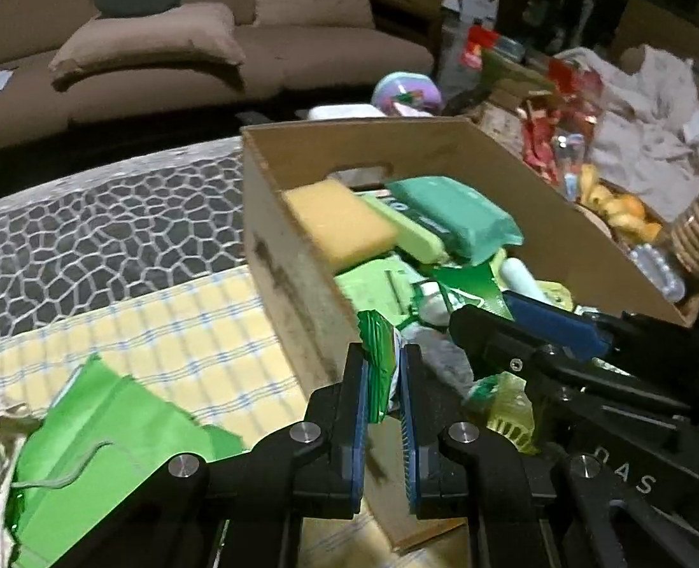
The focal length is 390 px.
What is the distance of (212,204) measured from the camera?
48.7cm

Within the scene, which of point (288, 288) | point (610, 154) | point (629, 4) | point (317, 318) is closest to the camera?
point (317, 318)

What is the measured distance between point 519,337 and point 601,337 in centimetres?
4.4

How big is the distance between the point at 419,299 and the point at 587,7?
3036mm

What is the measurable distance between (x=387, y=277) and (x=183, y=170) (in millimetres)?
363

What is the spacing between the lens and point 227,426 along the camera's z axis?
29.9 centimetres

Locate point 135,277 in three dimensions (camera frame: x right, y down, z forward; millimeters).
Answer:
(-233, -4, 383)

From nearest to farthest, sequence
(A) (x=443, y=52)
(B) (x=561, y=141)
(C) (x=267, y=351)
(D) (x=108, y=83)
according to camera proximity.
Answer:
(C) (x=267, y=351) < (B) (x=561, y=141) < (A) (x=443, y=52) < (D) (x=108, y=83)

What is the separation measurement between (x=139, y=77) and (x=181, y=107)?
0.146 meters

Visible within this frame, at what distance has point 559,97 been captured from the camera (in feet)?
1.542

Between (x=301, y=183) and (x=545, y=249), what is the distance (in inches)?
10.55

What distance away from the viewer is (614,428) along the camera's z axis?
0.078 metres

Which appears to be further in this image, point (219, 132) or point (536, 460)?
point (219, 132)

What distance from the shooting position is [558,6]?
6.561 feet

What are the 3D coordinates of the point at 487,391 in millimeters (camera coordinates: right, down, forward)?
(91, 74, 247)

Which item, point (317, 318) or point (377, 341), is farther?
point (317, 318)

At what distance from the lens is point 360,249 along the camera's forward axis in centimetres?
33.9

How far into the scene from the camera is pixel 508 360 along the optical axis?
13.2 cm

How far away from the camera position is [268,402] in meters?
0.322

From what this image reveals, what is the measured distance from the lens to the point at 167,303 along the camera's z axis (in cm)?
36.8

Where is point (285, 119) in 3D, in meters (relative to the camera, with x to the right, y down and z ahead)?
(-0.201, -0.495, 1.111)

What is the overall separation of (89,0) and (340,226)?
142.9 centimetres

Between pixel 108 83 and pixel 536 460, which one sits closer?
pixel 536 460
